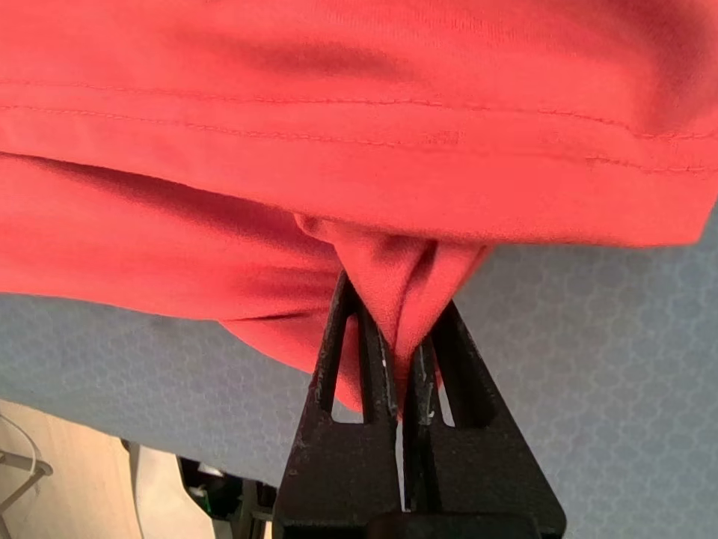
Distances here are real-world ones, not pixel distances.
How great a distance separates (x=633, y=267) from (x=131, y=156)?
132mm

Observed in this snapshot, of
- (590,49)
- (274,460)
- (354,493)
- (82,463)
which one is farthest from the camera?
(82,463)

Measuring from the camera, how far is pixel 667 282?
0.12 metres

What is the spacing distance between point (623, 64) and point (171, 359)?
17.6 cm

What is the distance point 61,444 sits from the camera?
1.28 metres

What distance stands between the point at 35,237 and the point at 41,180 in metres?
0.02

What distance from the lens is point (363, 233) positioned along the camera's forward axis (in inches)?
4.21

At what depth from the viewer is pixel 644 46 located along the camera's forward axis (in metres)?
0.09

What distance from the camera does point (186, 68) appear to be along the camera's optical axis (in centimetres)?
11.3

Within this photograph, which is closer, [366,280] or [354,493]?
[354,493]

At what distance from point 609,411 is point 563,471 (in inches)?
1.20

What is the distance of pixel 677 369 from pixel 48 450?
158.9cm

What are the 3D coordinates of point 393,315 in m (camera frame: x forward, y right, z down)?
(0.102, 0.007, 0.010)

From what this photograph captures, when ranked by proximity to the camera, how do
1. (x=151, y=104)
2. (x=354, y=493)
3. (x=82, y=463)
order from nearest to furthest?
(x=354, y=493) < (x=151, y=104) < (x=82, y=463)

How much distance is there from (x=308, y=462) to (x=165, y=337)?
0.427ft

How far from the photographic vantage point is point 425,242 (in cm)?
10.4

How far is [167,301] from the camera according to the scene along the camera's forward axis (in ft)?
0.47

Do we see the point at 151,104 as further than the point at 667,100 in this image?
Yes

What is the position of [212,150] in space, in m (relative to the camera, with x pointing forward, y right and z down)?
(0.114, -0.035, -0.029)

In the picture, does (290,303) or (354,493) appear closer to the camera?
(354,493)

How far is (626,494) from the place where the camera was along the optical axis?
157 millimetres

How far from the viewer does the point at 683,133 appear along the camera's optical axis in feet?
0.32

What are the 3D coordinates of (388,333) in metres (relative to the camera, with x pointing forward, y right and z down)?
(0.101, 0.006, 0.013)
